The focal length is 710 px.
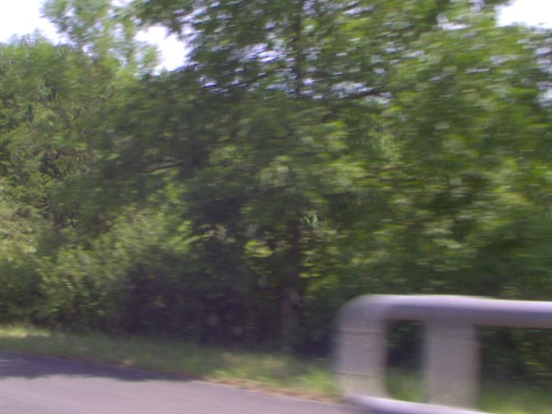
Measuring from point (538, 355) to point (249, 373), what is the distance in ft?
10.6

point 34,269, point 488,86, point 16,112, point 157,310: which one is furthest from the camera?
point 16,112

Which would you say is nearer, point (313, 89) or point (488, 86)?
point (488, 86)

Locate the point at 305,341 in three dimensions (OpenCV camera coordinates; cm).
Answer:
(34, 160, 877)

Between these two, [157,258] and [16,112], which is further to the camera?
[16,112]

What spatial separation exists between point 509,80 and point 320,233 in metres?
4.81

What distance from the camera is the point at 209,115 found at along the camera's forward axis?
778cm

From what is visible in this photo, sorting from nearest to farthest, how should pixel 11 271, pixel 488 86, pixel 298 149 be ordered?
pixel 488 86
pixel 298 149
pixel 11 271

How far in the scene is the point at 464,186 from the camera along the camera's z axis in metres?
8.30

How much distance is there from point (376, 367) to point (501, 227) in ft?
6.57

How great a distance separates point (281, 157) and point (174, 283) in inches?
136

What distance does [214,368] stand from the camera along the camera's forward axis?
7.32m

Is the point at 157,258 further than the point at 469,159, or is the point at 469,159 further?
the point at 157,258

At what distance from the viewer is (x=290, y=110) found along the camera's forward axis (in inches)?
290

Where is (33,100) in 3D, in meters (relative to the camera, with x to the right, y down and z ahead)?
(-4.40, -1.88, 12.58)

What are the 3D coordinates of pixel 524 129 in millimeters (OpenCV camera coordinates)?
(2308, -686, 7064)

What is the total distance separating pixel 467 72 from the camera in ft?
22.5

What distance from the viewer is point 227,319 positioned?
387 inches

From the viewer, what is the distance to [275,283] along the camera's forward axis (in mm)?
10043

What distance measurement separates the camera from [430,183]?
898 centimetres

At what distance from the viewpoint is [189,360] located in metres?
7.59

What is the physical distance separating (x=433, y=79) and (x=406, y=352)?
297cm

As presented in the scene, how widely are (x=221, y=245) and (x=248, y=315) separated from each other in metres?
1.24
